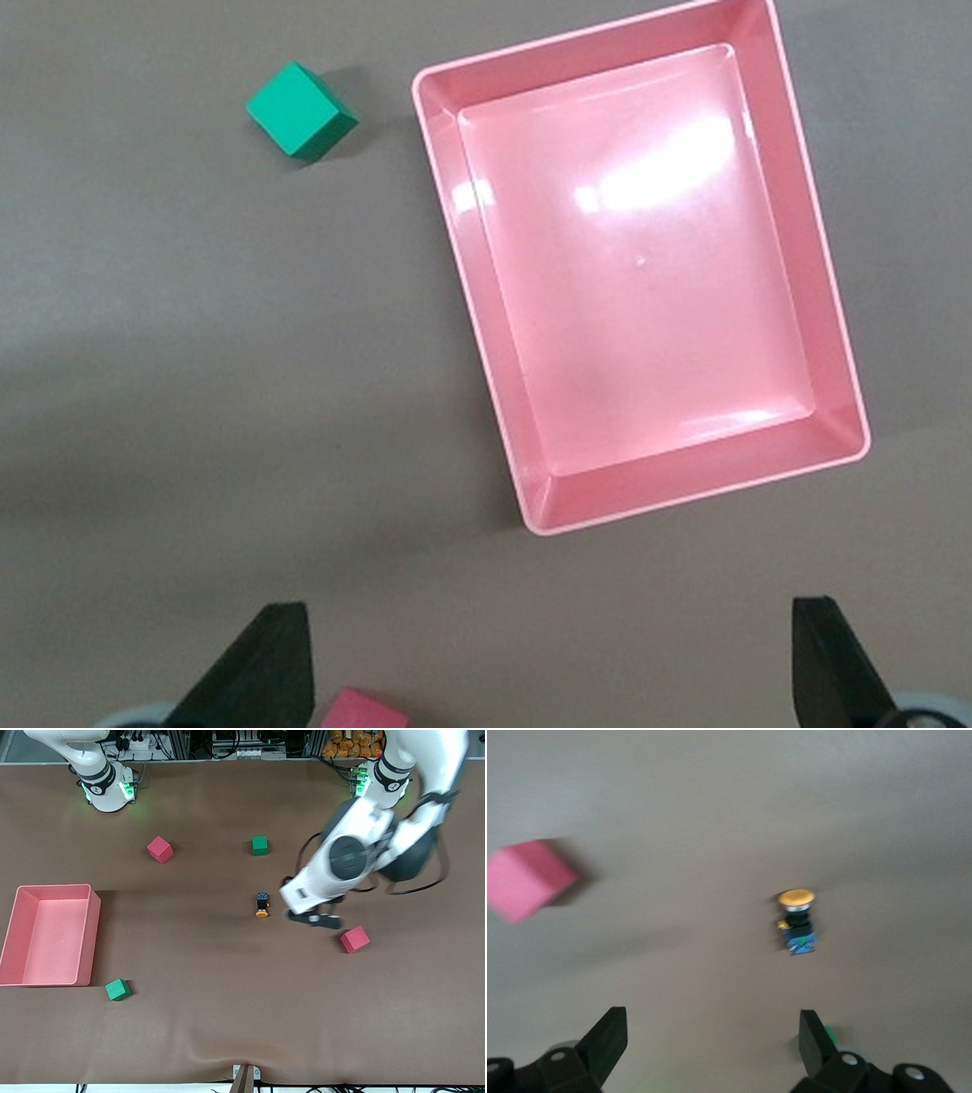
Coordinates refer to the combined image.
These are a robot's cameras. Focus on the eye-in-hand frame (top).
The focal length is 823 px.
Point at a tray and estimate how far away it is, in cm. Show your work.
Location: (838, 377)
Opposite edges: (587, 29), (705, 496)
Apparent size = √((705 − 587)² + (496 − 29)²) = 482 px
Actual size ≈ 32.3 cm
Depth = focal length × actual size ÷ apparent size = 823 × 32.3 ÷ 482 = 55.2 cm
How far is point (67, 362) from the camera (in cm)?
64.4
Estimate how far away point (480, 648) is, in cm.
66.6
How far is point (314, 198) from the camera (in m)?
0.633
